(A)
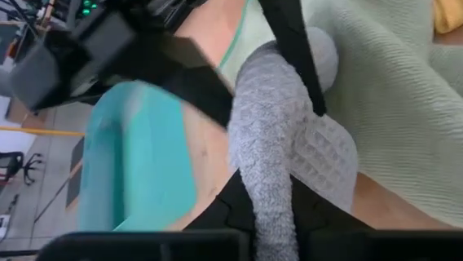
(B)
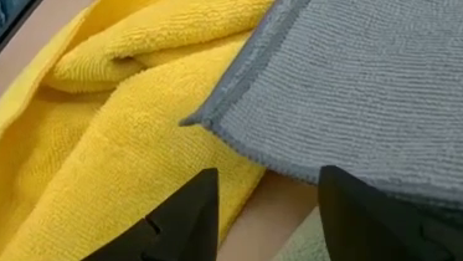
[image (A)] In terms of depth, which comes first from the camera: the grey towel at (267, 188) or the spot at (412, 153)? The grey towel at (267, 188).
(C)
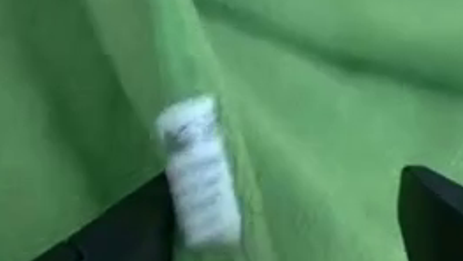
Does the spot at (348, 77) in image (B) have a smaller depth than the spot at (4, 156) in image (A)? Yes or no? Yes.
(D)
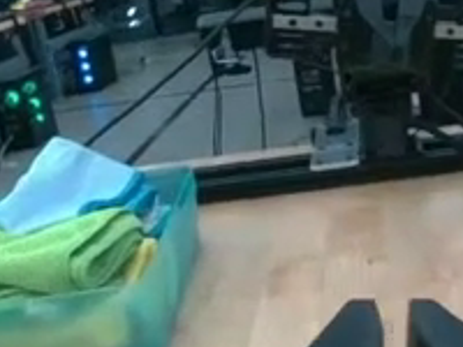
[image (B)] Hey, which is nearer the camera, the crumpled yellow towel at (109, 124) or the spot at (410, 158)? The spot at (410, 158).
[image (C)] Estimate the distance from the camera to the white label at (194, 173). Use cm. 9 cm.
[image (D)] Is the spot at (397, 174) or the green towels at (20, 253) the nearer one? The green towels at (20, 253).
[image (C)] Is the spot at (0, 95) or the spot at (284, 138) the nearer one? The spot at (0, 95).
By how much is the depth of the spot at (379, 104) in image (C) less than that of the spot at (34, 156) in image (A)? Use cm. 505 cm.
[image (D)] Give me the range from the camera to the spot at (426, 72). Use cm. 56 cm.
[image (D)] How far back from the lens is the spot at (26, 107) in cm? 442 cm.
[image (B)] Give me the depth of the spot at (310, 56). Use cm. 16 cm.
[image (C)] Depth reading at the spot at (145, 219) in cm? 8 cm.
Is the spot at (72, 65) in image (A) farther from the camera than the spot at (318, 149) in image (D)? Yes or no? No.
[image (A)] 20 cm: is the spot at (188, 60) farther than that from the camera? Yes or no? No.
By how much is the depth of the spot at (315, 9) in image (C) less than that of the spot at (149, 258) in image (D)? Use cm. 33 cm.
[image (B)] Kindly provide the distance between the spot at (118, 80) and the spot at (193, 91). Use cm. 4 cm.
